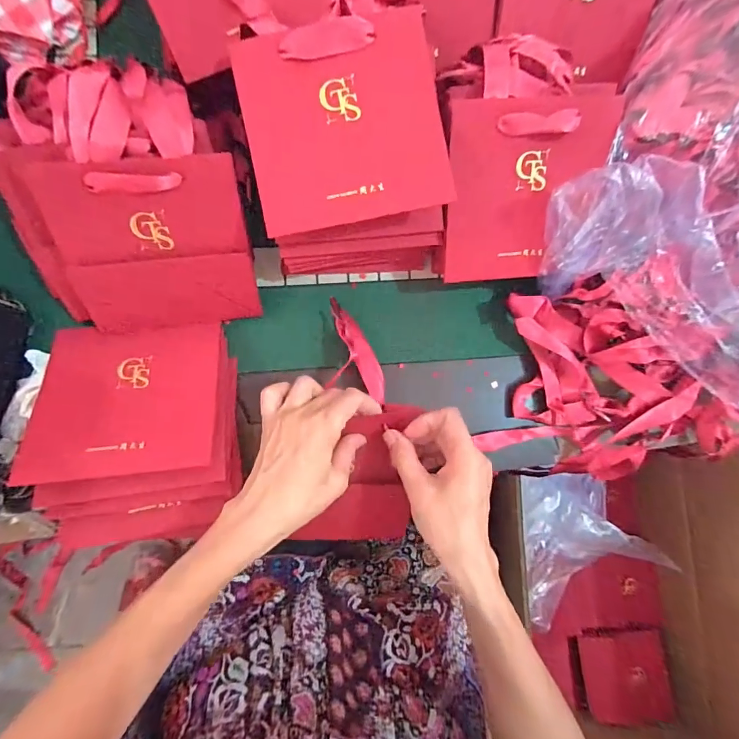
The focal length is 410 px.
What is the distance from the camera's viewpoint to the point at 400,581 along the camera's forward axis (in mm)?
462

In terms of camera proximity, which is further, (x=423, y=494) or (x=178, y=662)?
(x=178, y=662)

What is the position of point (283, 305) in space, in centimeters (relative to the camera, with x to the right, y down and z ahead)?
(-8.6, -6.4, 40.2)

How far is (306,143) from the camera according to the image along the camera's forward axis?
29.1 cm

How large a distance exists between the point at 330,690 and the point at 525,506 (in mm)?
321

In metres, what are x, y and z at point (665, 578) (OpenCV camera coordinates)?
(0.513, 0.361, 0.716)

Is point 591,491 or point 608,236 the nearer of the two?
point 608,236

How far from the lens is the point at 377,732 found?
0.355 meters

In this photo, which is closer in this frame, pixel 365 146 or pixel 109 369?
pixel 365 146

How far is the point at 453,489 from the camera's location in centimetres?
31.6

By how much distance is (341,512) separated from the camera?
38.1 cm

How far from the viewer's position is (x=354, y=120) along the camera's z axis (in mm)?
292

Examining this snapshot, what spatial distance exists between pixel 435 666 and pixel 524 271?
41.1 centimetres

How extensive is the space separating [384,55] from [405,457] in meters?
0.304

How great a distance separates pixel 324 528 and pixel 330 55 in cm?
38.1

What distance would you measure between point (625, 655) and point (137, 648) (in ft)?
2.645

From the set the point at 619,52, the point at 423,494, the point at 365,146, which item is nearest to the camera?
the point at 365,146

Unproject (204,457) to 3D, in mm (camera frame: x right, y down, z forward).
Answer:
(-127, 67, 317)

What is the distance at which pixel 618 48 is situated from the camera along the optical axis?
37.0 cm

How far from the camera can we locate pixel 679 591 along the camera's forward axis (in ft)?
2.282

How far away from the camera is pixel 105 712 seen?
26.0 centimetres

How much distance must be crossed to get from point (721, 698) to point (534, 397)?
2.112 feet

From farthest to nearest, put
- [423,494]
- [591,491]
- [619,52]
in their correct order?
1. [591,491]
2. [619,52]
3. [423,494]
